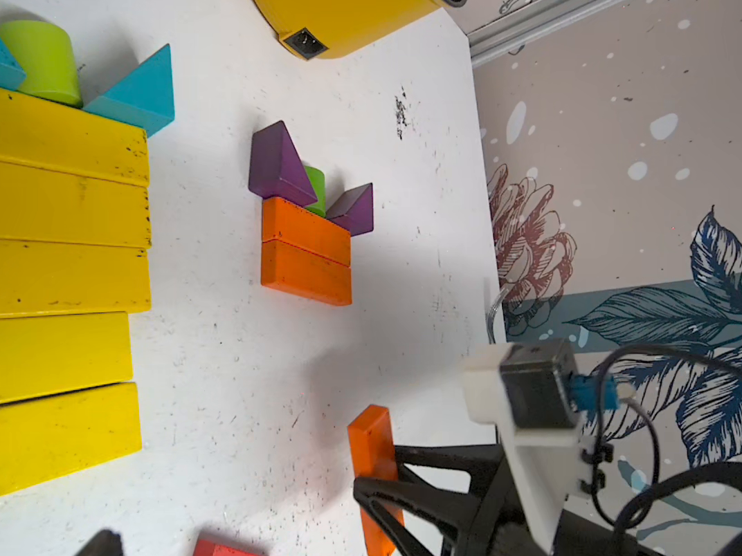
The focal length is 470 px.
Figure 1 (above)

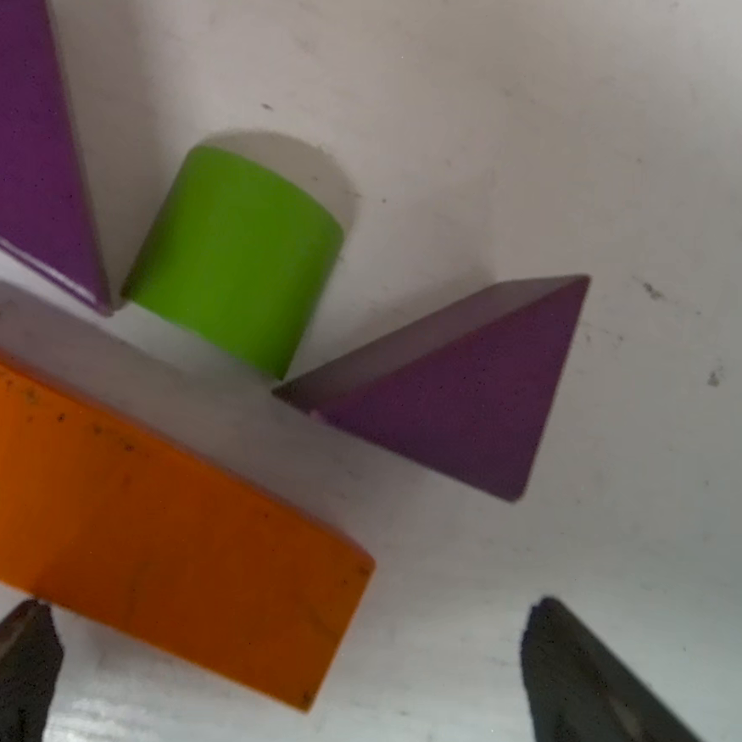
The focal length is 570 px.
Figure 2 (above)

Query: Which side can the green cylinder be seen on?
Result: left
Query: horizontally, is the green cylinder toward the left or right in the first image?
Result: left
